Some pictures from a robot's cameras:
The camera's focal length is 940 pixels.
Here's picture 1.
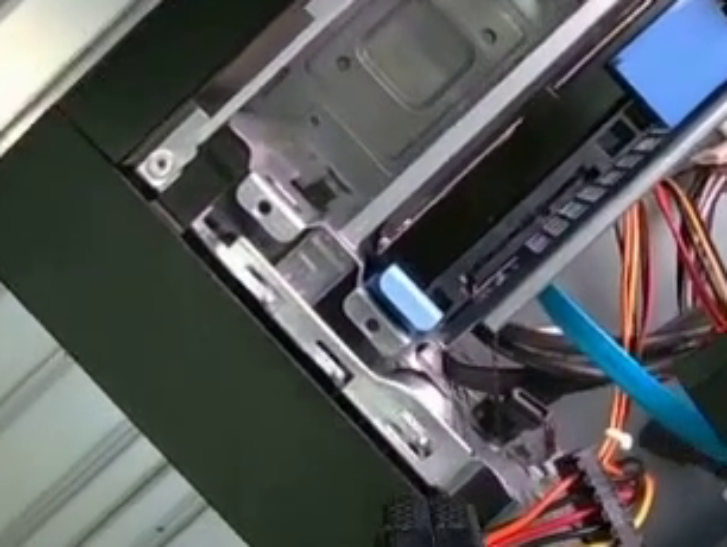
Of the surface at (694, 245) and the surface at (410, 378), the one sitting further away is the surface at (694, 245).
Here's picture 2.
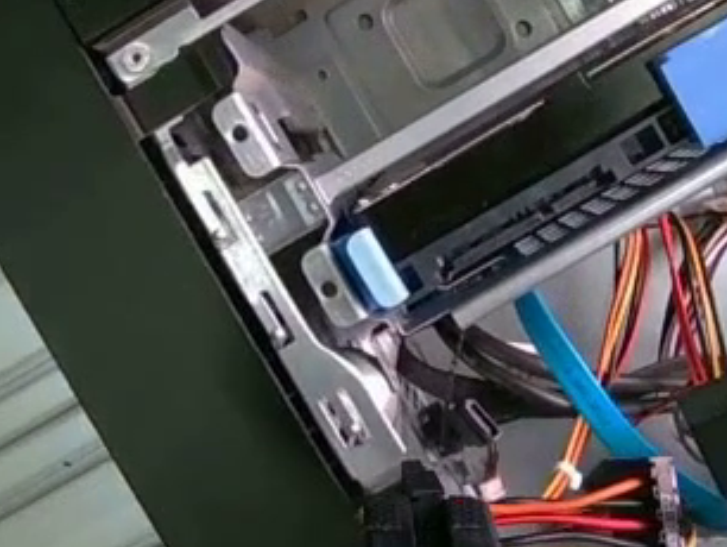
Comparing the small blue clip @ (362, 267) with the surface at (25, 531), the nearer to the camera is the small blue clip @ (362, 267).
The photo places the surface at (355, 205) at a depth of 19.8 centimeters.
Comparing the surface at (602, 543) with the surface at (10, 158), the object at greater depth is the surface at (602, 543).
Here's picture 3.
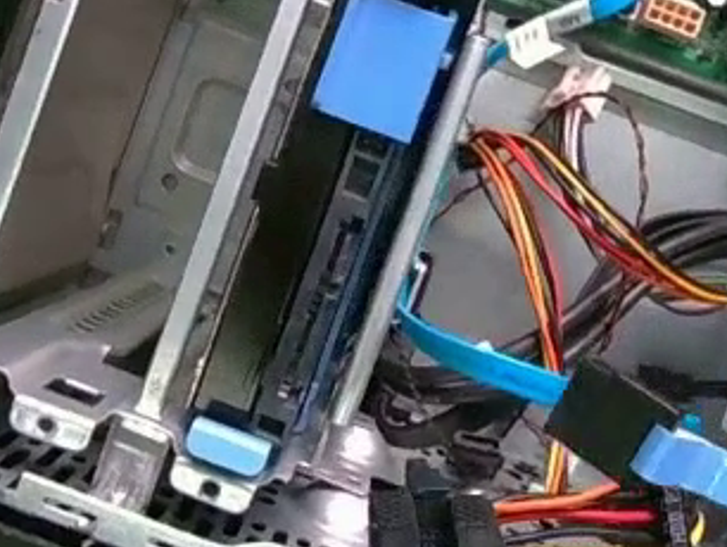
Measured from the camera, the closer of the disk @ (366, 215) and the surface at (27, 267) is the disk @ (366, 215).
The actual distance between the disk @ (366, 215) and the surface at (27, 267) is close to 12.3 centimeters.
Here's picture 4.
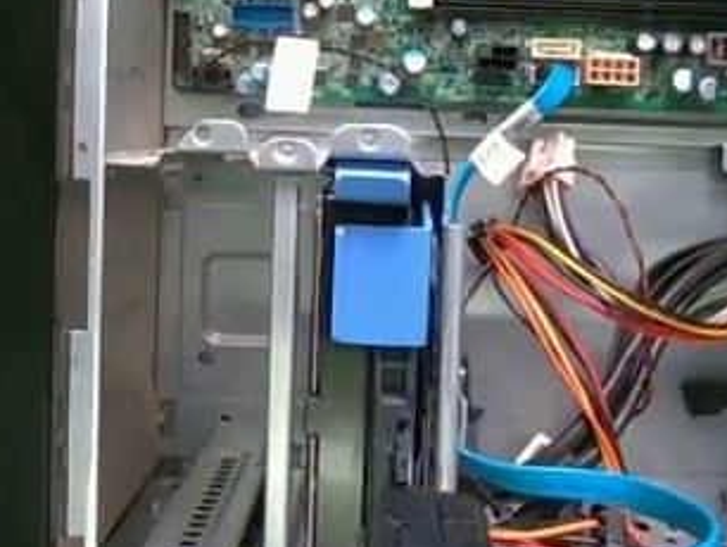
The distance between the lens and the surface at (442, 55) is 34.1 centimeters.
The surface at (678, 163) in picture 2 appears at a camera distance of 19.9 centimeters.
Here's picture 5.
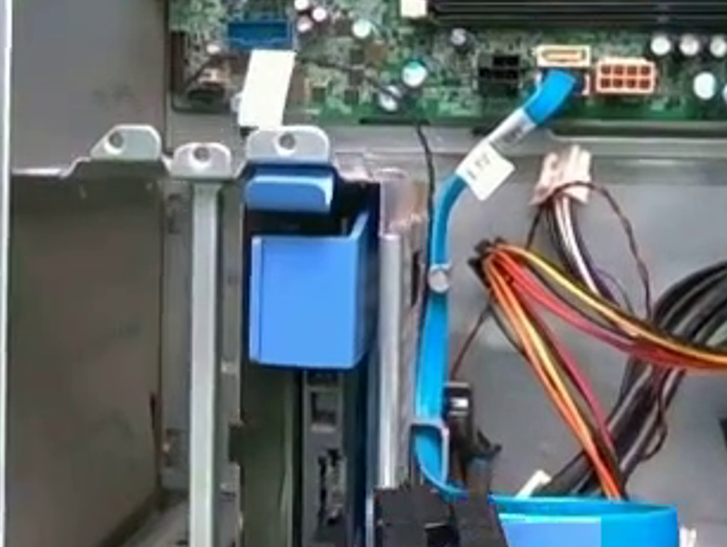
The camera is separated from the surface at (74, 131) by 27.8 centimeters.
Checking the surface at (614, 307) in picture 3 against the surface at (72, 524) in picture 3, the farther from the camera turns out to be the surface at (614, 307) in picture 3.
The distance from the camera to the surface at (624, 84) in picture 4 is 33.0 centimeters.
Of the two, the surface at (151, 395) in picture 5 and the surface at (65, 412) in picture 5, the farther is the surface at (151, 395) in picture 5.
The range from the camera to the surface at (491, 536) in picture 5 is 13.8 centimeters.
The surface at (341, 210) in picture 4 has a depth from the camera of 20.8 centimeters.
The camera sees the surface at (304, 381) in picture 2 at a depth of 18.6 centimeters.
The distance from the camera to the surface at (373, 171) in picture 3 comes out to 19.7 centimeters.
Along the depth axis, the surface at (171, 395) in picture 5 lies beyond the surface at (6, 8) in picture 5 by 17.9 centimeters.
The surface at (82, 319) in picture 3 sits 25.5 centimeters from the camera.
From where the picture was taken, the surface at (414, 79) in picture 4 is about 34.3 centimeters away.
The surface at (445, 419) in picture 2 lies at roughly 29.0 centimeters from the camera.
